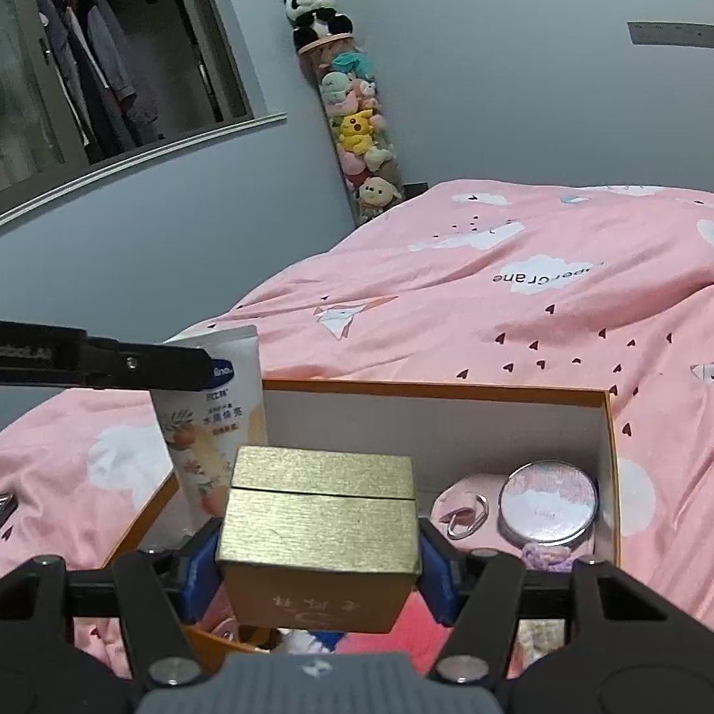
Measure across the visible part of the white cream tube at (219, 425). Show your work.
Actual size ≈ 5.0 cm
Opposite edges: (162, 431), (264, 421)
Size in pixels = √((264 − 162)² + (431 − 421)²) = 102 px
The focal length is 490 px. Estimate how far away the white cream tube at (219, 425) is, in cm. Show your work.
Distance = focal length × actual size ÷ size in pixels = 490 × 5.0 ÷ 102 = 24.0 cm
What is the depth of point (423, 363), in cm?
52.1
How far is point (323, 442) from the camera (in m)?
0.427
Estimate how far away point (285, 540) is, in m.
0.125
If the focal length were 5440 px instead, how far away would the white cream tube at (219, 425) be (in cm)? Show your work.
Distance = focal length × actual size ÷ size in pixels = 5440 × 5.0 ÷ 102 = 266.7 cm
